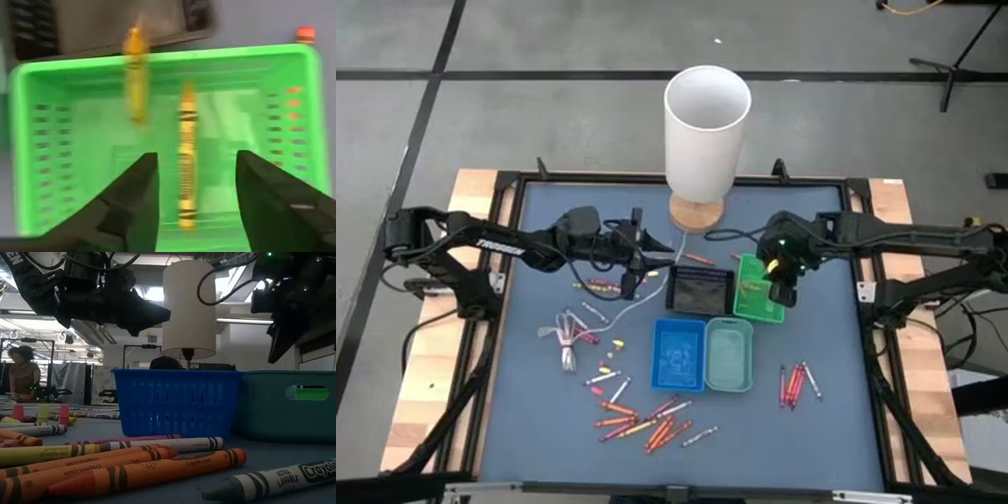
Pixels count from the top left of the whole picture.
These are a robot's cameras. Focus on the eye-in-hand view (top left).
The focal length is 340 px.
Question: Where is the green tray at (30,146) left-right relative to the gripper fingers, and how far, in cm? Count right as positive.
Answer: -7.8

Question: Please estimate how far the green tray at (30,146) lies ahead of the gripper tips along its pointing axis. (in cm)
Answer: 5.8

